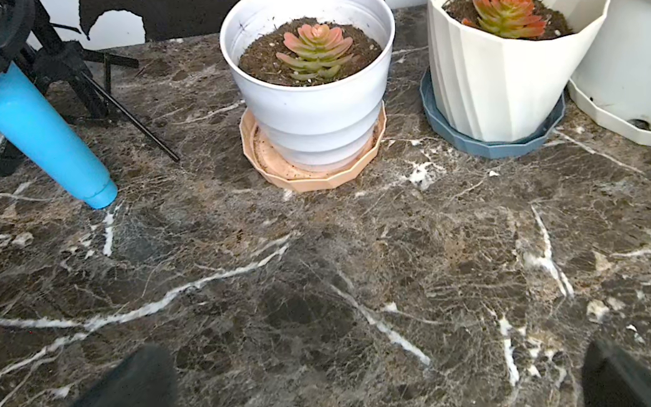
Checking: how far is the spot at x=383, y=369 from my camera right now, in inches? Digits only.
11.6
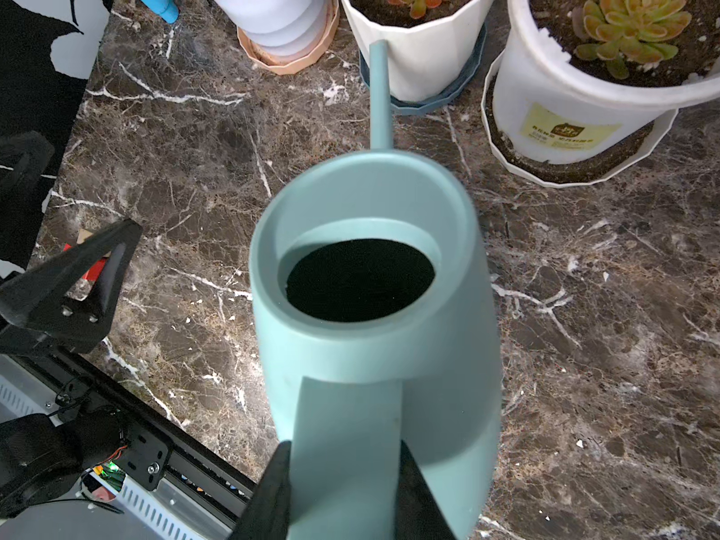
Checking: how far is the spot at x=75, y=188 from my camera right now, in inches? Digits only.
17.5
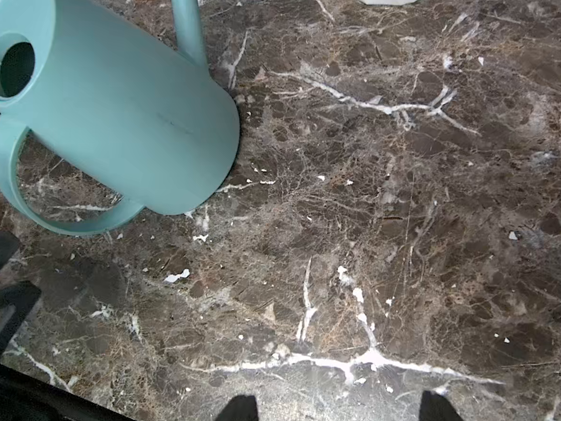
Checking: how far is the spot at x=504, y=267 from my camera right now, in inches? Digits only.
9.3
